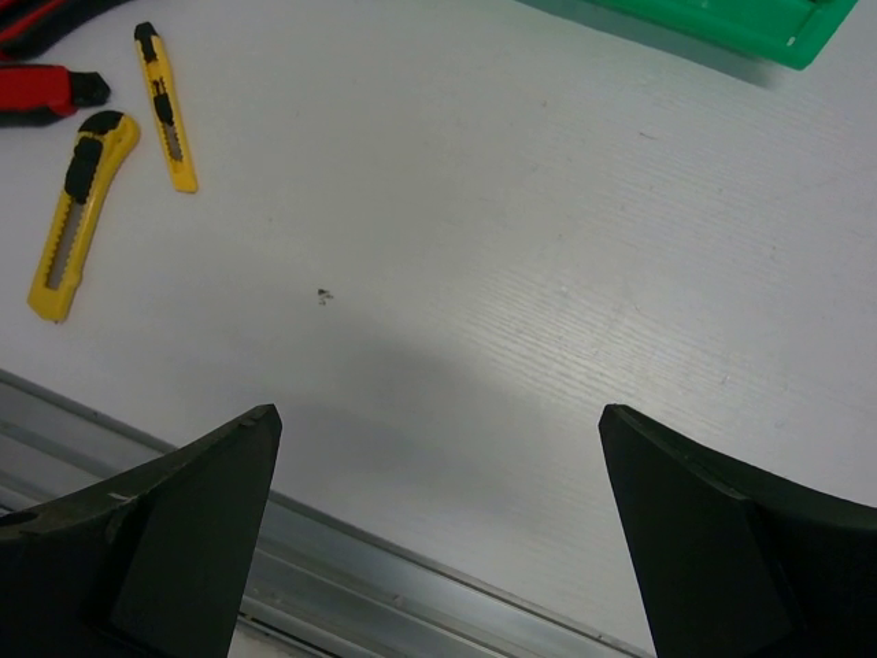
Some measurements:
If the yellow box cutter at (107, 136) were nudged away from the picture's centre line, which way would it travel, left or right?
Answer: left
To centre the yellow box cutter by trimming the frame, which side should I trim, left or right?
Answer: right
